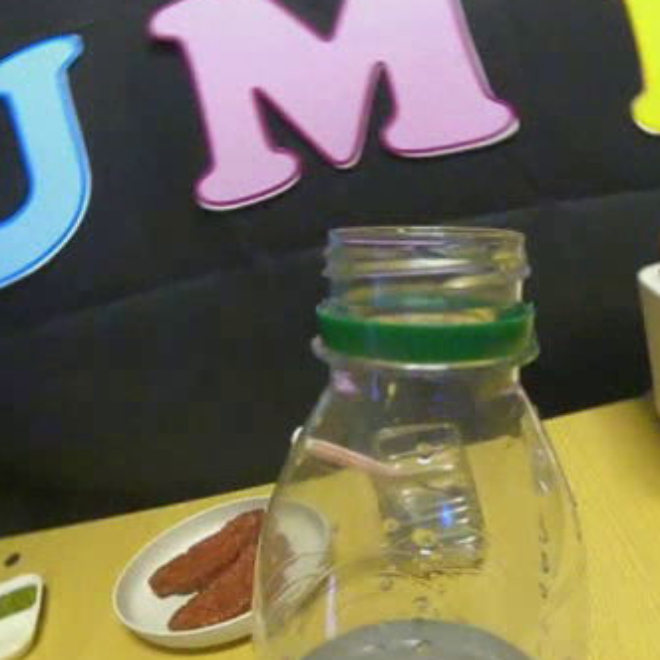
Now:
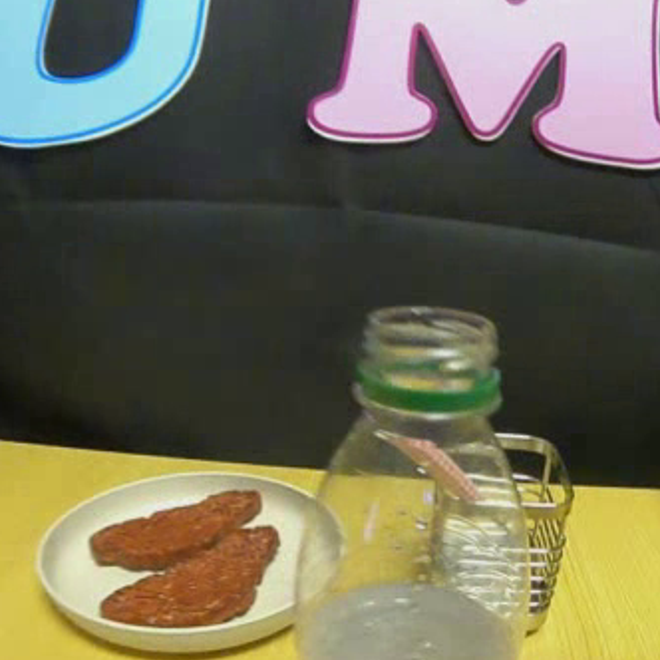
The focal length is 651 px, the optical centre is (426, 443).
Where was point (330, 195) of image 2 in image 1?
[241, 255]
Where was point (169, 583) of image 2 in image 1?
[211, 595]
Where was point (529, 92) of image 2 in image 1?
[369, 113]
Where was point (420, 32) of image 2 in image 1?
[259, 94]
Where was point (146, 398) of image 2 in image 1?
[162, 456]
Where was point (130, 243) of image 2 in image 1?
[99, 341]
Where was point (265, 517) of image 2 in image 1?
[272, 525]
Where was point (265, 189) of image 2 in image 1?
[187, 267]
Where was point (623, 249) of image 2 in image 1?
[496, 221]
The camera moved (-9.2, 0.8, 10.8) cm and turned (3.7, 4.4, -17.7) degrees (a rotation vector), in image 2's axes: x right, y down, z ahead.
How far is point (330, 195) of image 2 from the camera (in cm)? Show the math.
Match in image 1: (241, 255)
Lens distortion: too large to triangulate
Estimated depth ≈ 54.1 cm
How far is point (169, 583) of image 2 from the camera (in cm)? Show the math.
Match in image 1: (211, 595)
Lens distortion: too large to triangulate
Estimated depth ≈ 37.9 cm
